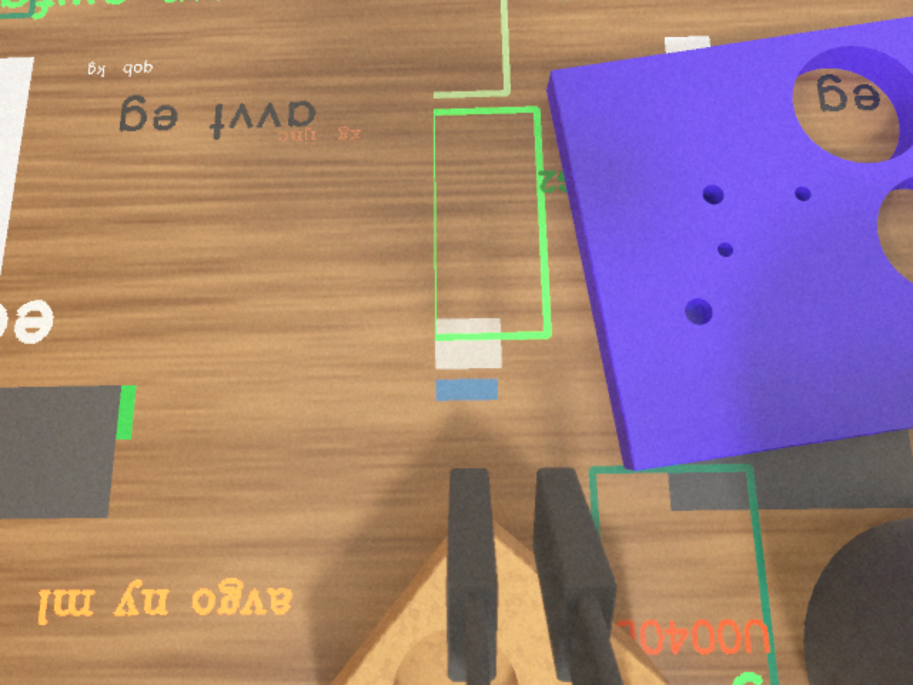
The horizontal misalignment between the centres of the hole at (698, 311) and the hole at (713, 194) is 4.0 centimetres.
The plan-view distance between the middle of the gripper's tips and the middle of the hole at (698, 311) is 8.3 centimetres.
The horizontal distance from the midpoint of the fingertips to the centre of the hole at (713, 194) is 11.7 centimetres.
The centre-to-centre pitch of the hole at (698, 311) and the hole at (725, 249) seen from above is 2.3 centimetres.
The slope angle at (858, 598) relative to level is 78°.
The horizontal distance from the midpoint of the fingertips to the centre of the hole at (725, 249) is 10.4 centimetres.
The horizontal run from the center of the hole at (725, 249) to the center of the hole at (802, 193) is 3.3 centimetres.
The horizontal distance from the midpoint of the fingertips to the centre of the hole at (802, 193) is 13.7 centimetres.
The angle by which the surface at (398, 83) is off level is 0°.
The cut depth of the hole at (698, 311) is 0.6 centimetres.
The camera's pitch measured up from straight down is 10°.
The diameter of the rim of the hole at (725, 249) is 0.5 centimetres.
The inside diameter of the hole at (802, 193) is 0.5 centimetres.
